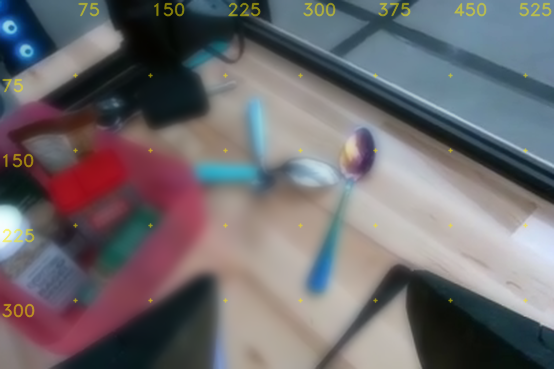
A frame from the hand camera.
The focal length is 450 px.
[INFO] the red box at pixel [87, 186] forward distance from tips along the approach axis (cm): 26.6
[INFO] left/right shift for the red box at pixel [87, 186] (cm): left by 17.2
